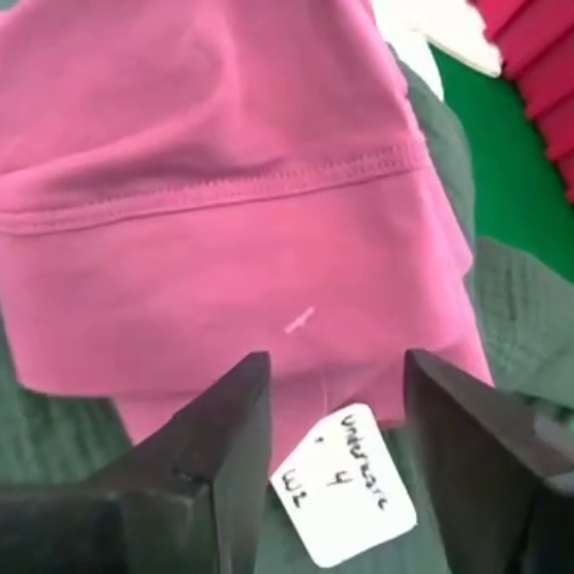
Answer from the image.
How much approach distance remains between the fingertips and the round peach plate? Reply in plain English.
I'd need a view that shows the round peach plate, and this one doesn't.
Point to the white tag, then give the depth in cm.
(340, 488), 15.5 centimetres
